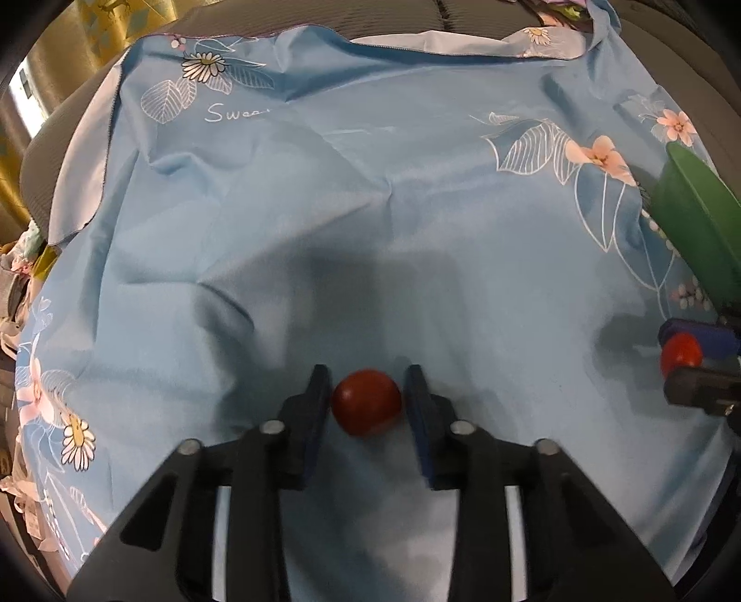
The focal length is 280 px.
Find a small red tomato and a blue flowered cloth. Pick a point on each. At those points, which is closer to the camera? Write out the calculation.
Small red tomato: pixel (365, 402), depth ~ 10.2 cm
Blue flowered cloth: pixel (370, 222), depth ~ 14.4 cm
Comparison: 10.2 < 14.4
Closer: small red tomato
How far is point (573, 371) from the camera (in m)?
0.119
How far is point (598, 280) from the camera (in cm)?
14.1
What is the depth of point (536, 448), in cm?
6.4
